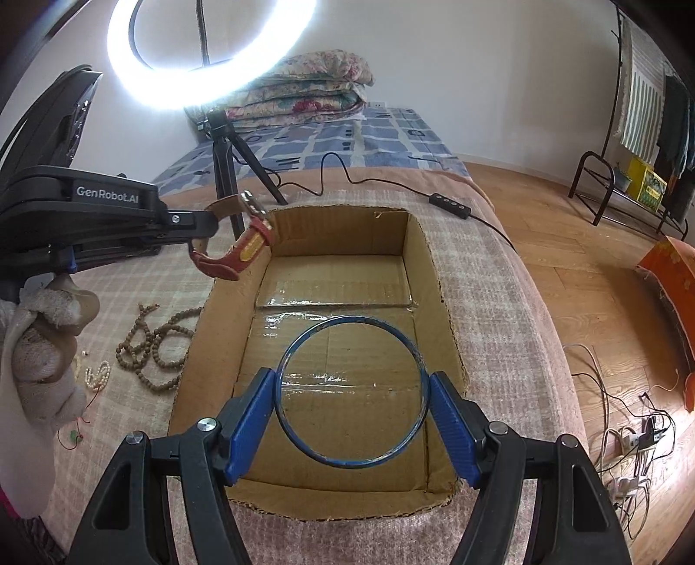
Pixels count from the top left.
Q1. In this image, is the surface at column 537, row 367 over 6.2 inches away from the camera?
A1. Yes

Q2. In this picture, how far from the camera is the surface at column 462, row 112? Round it.
A2. Approximately 46 inches.

Q3. Based on this photo, what's the distance between the watch at column 237, row 250 and the surface at column 462, row 112? Round it.
A3. About 65 inches, straight-line.

Q4. Is the surface at column 226, row 442 less than 1.4 inches away from where the picture was taken?
A4. No

Q5. From this vantage point, how far off is the surface at column 319, row 363? Round it.
A5. It's about 9 inches away.

Q6. Give the 3D distance separating the surface at column 319, row 363 and the surface at column 430, row 256. Round it.
A6. My estimate is 5 inches.

